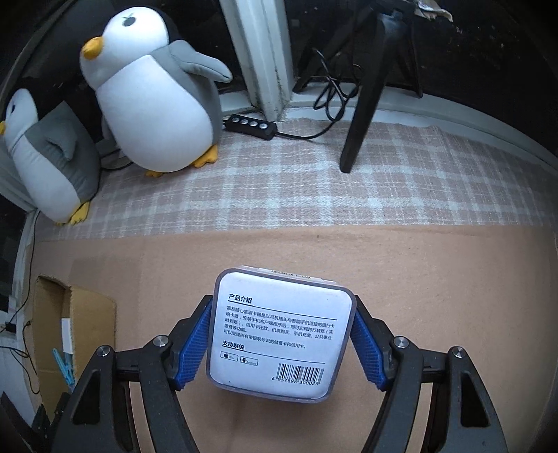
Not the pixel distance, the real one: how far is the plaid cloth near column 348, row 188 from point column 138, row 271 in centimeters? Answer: 23.2
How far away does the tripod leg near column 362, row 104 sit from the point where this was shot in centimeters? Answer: 14.3
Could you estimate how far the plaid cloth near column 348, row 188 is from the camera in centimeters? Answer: 19.3
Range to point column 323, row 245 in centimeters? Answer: 17.7
